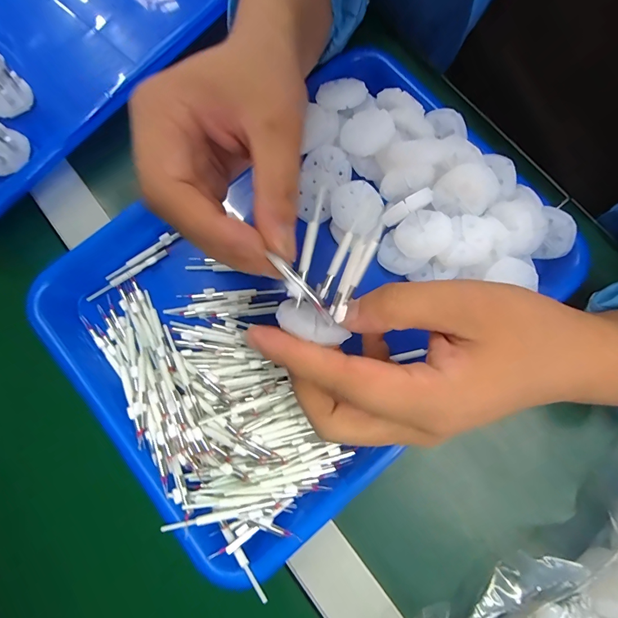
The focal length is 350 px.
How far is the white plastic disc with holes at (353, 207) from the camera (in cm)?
26.1
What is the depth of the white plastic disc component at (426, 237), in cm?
24.8
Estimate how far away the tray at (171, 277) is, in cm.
24.7
